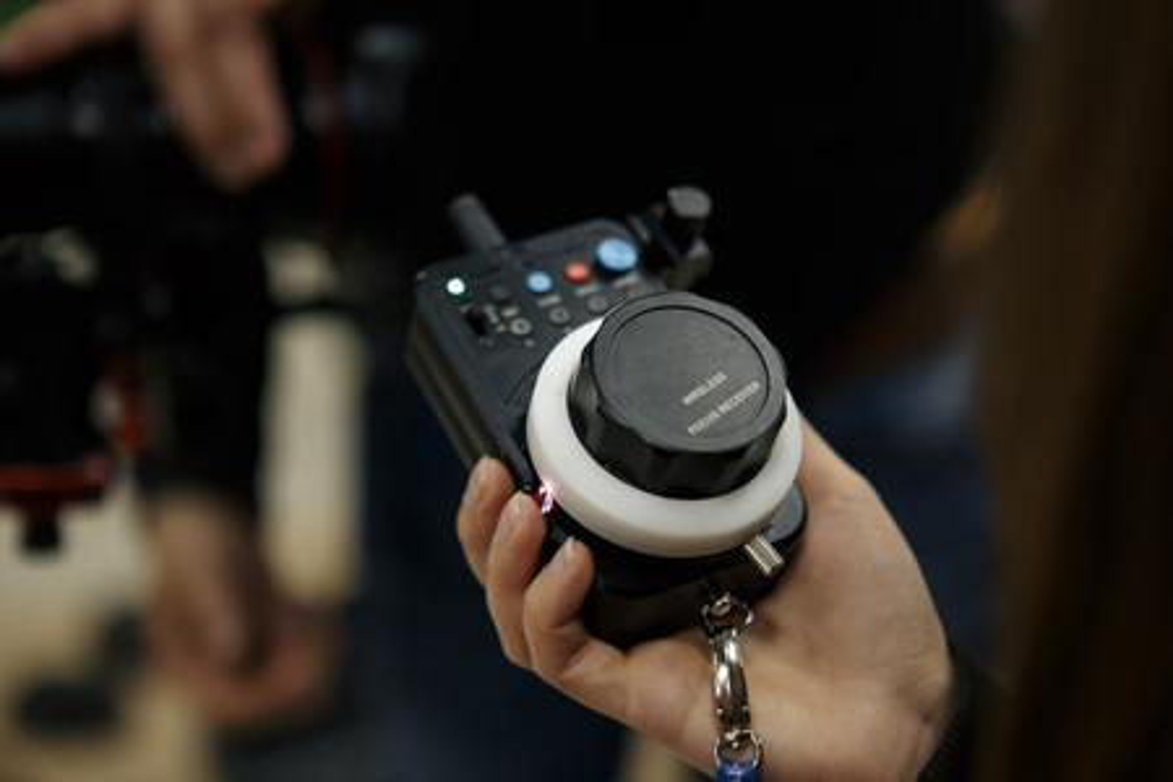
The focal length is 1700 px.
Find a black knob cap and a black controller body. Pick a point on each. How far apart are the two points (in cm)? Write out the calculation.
Black knob cap: pixel (679, 394), depth ~ 45.4 cm
Black controller body: pixel (504, 366), depth ~ 49.3 cm
Gap across the image ~ 4.9 cm
Depth gap = 49.3 - 45.4 = 3.9 cm
Distance = sqrt(gap across the image**2 + depth gap**2) = sqrt(4.9**2 + 3.9**2) = 6.3 cm
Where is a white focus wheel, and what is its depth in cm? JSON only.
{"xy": [632, 501], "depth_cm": 45.1}
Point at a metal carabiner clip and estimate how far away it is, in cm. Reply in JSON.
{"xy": [731, 684], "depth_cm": 48.4}
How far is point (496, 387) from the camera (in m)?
0.49
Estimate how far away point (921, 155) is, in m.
0.65
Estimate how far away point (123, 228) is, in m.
0.59
